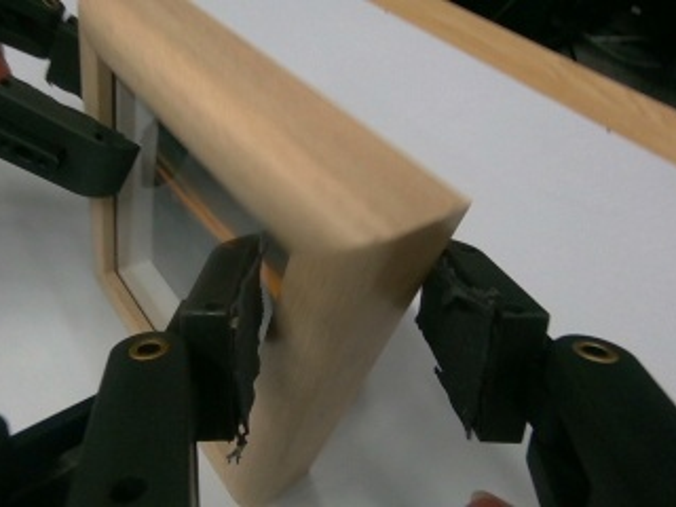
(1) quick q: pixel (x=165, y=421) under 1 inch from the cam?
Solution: no
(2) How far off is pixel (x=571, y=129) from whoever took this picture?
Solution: 11.9 inches
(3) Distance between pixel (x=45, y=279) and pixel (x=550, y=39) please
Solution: 70.9 inches
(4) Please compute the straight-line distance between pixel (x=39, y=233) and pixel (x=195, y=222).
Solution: 5.4 inches
